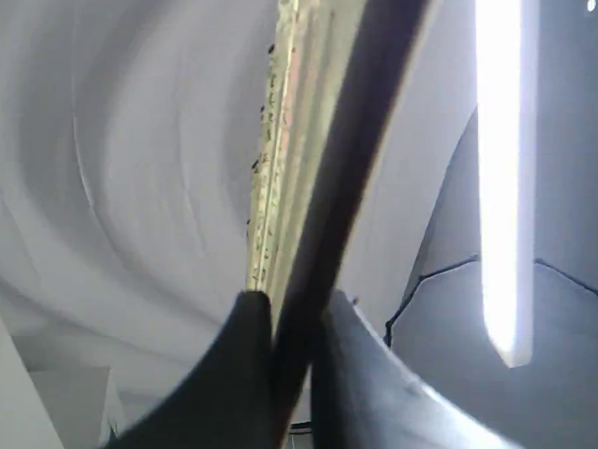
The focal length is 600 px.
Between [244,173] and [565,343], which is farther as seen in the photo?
[565,343]

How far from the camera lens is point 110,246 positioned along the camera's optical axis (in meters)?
1.666

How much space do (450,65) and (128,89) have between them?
0.787 m

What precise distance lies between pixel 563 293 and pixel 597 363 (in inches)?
10.87

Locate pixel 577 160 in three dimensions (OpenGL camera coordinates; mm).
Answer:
(1470, 341, -3212)

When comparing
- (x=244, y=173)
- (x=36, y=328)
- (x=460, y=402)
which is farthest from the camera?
(x=460, y=402)

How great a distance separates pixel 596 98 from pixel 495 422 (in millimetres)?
1721

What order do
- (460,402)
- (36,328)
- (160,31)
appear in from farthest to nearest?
1. (460,402)
2. (36,328)
3. (160,31)

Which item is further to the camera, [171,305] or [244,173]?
[171,305]

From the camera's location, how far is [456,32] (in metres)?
1.440

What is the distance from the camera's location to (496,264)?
0.315 metres

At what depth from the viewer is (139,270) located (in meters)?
1.762

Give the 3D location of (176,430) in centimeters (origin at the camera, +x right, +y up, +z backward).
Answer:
(-1.4, -2.4, -7.0)

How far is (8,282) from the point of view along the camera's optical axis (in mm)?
1675

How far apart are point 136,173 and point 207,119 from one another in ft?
0.759

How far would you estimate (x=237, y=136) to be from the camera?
4.977ft

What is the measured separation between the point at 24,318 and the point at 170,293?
0.432 metres

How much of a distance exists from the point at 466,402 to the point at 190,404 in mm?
2271

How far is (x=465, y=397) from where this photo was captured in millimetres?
2192

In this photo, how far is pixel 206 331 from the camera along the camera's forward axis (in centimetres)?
206.2

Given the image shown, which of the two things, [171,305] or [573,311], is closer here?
[171,305]

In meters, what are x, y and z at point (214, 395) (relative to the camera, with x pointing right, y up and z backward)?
(-0.011, -0.022, -0.080)

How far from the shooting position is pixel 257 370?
0.287ft
